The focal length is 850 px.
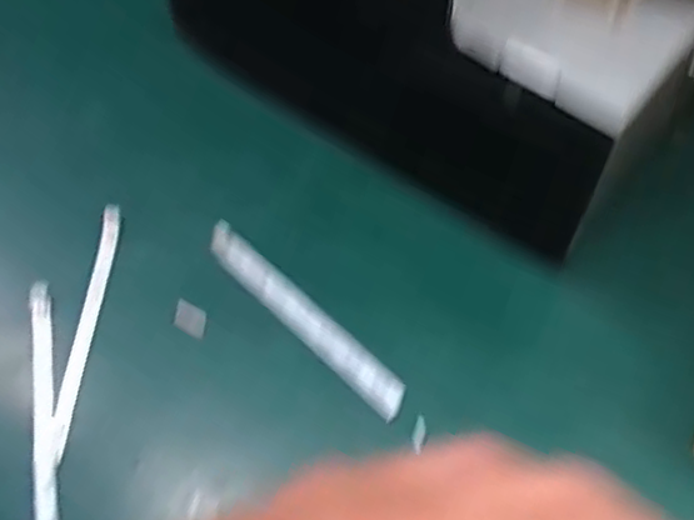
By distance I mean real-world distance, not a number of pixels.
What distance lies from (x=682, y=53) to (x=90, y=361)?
205 millimetres

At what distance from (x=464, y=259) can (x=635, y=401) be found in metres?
0.07

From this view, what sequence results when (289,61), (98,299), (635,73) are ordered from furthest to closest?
(289,61)
(98,299)
(635,73)

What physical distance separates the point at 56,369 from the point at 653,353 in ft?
0.64

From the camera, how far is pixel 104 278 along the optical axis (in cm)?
29.8

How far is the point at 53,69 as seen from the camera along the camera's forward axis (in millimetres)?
349

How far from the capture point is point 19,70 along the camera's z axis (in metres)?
0.34

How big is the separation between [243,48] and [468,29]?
135mm

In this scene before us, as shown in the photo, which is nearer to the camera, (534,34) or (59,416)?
(534,34)

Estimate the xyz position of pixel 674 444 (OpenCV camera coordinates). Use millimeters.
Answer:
(100, 56, 263)

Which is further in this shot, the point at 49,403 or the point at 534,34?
the point at 49,403

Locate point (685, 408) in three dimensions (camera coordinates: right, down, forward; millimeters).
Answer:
(105, 46, 268)

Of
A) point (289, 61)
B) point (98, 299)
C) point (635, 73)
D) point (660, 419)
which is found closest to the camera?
point (635, 73)

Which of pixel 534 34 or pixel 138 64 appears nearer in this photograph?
pixel 534 34

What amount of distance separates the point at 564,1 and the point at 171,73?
7.10 inches

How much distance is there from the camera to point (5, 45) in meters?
0.35

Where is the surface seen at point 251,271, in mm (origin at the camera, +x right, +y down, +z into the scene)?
(-33, 4, 297)

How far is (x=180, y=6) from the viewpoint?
12.87 inches

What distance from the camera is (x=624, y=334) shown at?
28.3 cm

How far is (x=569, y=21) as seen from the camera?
244 millimetres

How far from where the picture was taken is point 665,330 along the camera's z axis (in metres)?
0.28

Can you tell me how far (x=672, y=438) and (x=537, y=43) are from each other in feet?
0.41

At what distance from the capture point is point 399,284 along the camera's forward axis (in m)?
0.30
